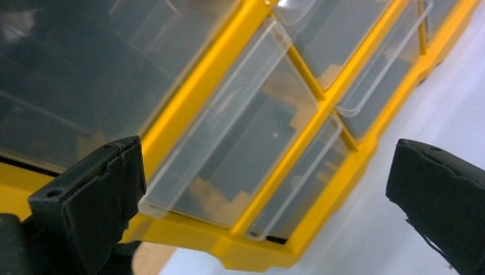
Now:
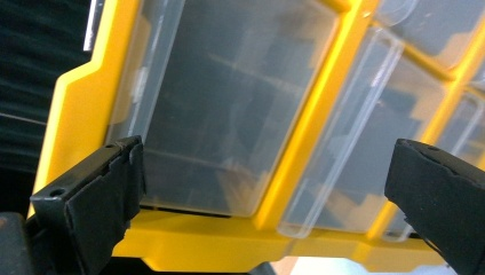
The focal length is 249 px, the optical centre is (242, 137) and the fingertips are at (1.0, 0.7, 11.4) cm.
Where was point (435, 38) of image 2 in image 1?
[319, 61]
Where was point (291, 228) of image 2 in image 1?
[150, 207]
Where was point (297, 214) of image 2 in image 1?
[158, 194]
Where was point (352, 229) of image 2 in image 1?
[219, 223]
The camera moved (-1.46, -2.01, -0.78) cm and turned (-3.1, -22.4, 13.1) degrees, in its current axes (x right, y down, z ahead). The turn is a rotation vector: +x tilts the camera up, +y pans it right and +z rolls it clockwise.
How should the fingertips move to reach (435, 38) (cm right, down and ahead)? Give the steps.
Same point in image 1: (319, 61)
Lens distortion: small
Without the rotation = (319, 61) rotated by (3.1, 22.4, -13.1) degrees = (422, -5)
Shift in y = -5 - 38 = -43 px
Pixels from centre = -5 - 137 = -142 px
Depth = (focal length · move down - pixels from centre · move ahead) / shift = (249 · (-2.01) - (-142) · (-0.78)) / (-43) = (-500.49 - 110.76) / (-43) = -611.25 / (-43) = 14.2 cm
Right of the camera = (x - centre x) · depth / focal length = (435 - 242) · 14.2 / 249 = 11.0 cm
Down from the camera = (y - centre y) · depth / focal length = (38 - 137) · 14.2 / 249 = -5.6 cm
Offset = (right, down, depth) - fingertips = (11.0, -5.6, 14.2) - (1.0, 0.7, 11.4) = (10.0, -6.3, 2.8) cm
Between the fingers? no
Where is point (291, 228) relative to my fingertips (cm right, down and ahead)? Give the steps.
Same point in image 1: (150, 207)
Lens distortion: small
Without the rotation = (150, 207) rotated by (3.1, 22.4, -13.1) degrees = (266, 196)
Shift in y = 196 - 228 = -32 px
Pixels from centre = 196 - 137 = 59 px
Depth = (focal length · move down - pixels from centre · move ahead) / shift = (249 · (-2.01) - 59 · (-0.78)) / (-32) = (-500.49 - (-46.02)) / (-32) = -454.47 / (-32) = 14.2 cm
Right of the camera = (x - centre x) · depth / focal length = (291 - 242) · 14.2 / 249 = 2.8 cm
Down from the camera = (y - centre y) · depth / focal length = (228 - 137) · 14.2 / 249 = 5.2 cm
Offset = (right, down, depth) - fingertips = (2.8, 5.2, 14.2) - (1.0, 0.7, 11.4) = (1.8, 4.5, 2.8) cm
Between the fingers? no
